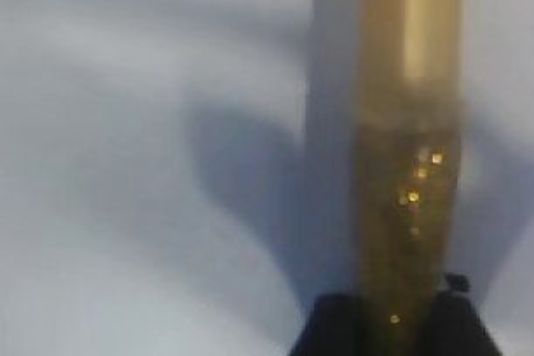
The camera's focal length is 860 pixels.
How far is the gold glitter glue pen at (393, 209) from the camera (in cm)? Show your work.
True size ≈ 1.2 cm
Endpoints: (355, 209), (451, 211)
Size in the image = √((451 − 355)² + (211 − 209)²) = 96 px
Depth = focal length × true size ÷ size in the image = 860 × 1.2 ÷ 96 = 10.8 cm
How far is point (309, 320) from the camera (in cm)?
11.0
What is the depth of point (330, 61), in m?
0.111
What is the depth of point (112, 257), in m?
0.115
